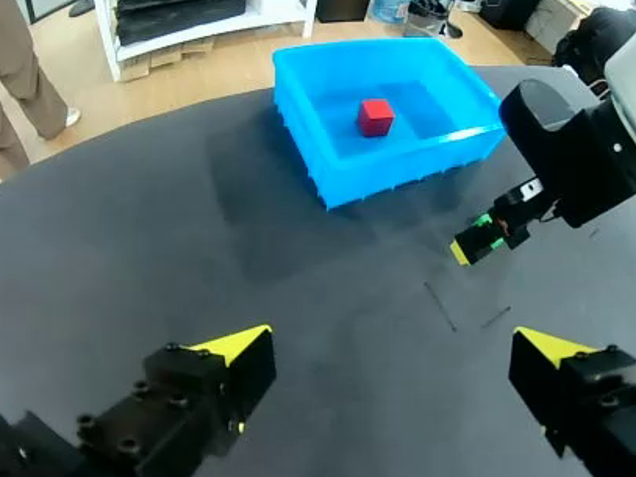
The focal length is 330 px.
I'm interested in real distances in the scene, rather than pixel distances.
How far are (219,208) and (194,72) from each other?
4.760ft

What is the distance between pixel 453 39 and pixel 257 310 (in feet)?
7.472

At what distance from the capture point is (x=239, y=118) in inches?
13.70

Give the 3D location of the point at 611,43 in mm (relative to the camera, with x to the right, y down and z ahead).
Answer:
(1362, -949, 886)

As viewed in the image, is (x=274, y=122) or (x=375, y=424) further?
(x=274, y=122)

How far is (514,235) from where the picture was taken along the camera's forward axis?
196mm

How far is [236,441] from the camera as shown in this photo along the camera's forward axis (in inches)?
8.30

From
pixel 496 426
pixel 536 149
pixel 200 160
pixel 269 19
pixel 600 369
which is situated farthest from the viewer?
pixel 269 19

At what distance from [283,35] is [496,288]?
1818mm

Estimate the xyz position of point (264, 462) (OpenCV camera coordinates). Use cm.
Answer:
(-4.9, 16.6, 20.4)

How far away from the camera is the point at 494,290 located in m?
0.280

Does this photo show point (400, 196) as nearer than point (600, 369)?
No

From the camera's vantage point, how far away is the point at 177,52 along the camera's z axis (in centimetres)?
139.5

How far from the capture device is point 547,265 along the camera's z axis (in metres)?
0.297

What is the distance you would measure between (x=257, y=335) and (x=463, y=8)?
297.4 cm

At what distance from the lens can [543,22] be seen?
6.022ft

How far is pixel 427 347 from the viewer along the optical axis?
0.254 m
